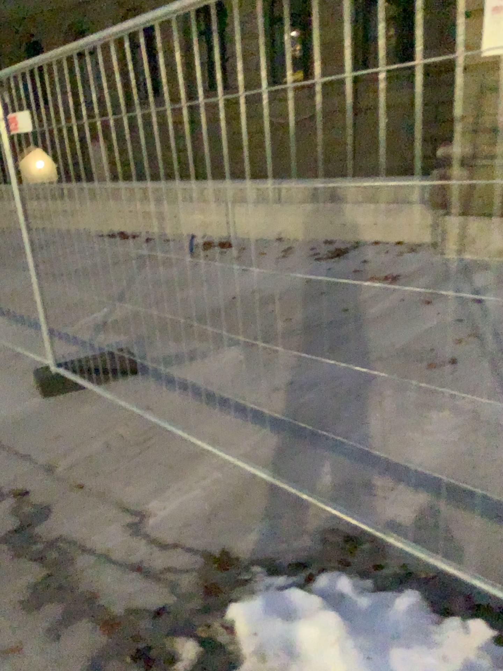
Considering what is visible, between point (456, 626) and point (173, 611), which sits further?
point (173, 611)

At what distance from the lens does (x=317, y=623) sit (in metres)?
1.63

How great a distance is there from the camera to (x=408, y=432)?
2.88m

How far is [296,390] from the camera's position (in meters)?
3.45

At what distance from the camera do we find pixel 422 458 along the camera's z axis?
2.64 m

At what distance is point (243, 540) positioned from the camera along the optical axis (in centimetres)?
216

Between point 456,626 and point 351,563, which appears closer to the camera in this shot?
point 456,626

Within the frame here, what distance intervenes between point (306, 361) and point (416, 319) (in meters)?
1.22

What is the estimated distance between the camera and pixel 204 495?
2.47 m

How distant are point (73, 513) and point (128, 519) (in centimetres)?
27

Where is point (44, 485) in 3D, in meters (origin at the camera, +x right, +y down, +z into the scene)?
(-1.00, 0.76, 2.67)

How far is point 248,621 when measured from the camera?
67.0 inches

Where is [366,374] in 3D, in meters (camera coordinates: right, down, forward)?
(0.76, 0.31, 3.62)

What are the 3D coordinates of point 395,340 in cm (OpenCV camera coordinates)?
(109, 9, 414)

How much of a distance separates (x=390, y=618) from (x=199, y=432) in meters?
1.59

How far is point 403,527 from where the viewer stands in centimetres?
211

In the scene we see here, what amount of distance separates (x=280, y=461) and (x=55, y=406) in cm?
164

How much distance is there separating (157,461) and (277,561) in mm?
968

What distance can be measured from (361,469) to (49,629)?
1.45 metres

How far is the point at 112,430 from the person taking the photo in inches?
124
